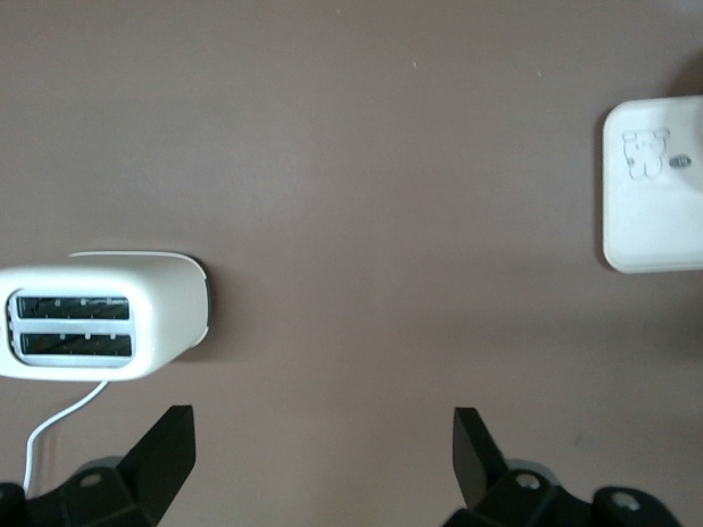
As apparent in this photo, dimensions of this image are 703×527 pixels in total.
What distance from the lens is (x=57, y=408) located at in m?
0.668

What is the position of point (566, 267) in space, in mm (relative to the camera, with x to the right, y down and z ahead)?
(296, 6, 604)

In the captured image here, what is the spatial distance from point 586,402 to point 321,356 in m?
0.385

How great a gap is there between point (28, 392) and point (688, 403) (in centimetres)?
97.4

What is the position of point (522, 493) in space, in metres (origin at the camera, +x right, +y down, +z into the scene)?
(0.039, 0.052, 0.099)

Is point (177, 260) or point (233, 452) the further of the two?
point (233, 452)

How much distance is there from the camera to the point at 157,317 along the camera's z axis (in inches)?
19.14

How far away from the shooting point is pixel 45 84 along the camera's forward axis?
0.612 m

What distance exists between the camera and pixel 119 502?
0.098m

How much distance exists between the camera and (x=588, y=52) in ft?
1.876

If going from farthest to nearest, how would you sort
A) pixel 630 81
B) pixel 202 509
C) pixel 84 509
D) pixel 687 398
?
pixel 202 509 → pixel 687 398 → pixel 630 81 → pixel 84 509

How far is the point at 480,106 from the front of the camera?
1.924ft

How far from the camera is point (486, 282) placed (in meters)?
0.612

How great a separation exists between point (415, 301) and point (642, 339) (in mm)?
322

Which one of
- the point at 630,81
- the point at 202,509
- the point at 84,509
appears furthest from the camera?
the point at 202,509

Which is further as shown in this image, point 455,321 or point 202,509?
point 202,509

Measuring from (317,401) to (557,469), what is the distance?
366mm

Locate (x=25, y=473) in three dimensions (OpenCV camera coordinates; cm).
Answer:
(-51.2, 32.9, 68.3)

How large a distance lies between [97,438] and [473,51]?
786mm

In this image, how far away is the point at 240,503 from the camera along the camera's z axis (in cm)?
67.1

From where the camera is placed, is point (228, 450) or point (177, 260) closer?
point (177, 260)

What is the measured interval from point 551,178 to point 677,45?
0.225 metres

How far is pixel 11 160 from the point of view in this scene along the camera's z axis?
62.7 cm
